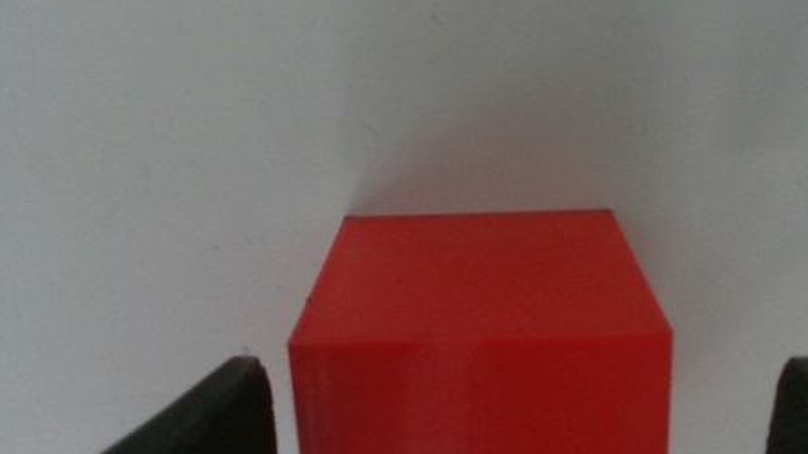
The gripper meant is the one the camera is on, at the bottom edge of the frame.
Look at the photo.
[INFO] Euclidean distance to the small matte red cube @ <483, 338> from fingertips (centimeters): 2
